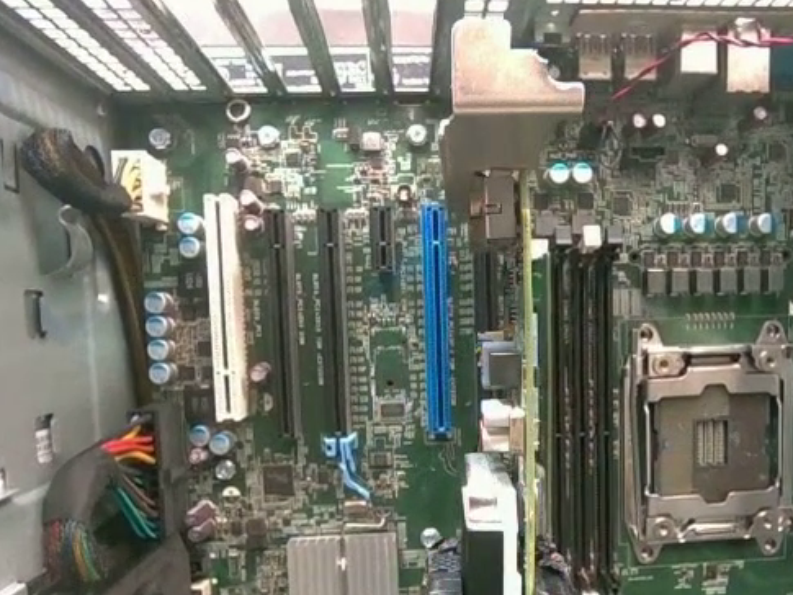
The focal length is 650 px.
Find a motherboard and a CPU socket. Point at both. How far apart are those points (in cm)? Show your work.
Motherboard: at (331, 321), depth ≈ 26.0 cm
CPU socket: at (710, 411), depth ≈ 27.3 cm
Gap across the image ≈ 16.2 cm
Depth gap = 27.3 - 26.0 = 1.3 cm
Total distance = sqrt(gap across the image^2 + depth gap^2) = sqrt(16.2^2 + 1.3^2) = 16.3 cm
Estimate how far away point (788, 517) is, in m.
0.281
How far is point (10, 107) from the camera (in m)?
0.186
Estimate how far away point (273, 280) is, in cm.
25.4
